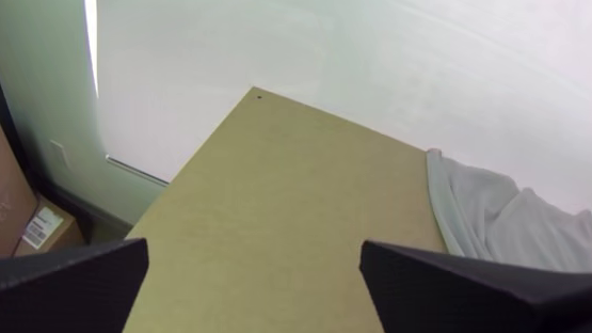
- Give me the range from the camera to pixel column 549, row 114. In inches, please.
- From where the picture was taken, pixel column 549, row 114 is about 20.1 in away.
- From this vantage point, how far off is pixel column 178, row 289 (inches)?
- Seen from the camera, pixel column 178, row 289 lies at a depth of 14.2 in.
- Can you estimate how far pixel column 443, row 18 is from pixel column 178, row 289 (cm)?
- The actual distance between pixel column 178, row 289 and pixel column 443, row 18 is close to 50.6 cm.
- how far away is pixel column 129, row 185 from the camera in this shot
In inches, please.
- Pixel column 129, row 185 appears at a camera distance of 40.4 in.
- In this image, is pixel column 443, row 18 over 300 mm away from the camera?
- Yes.
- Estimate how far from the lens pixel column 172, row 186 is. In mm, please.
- The distance between the lens and pixel column 172, row 186 is 456 mm.
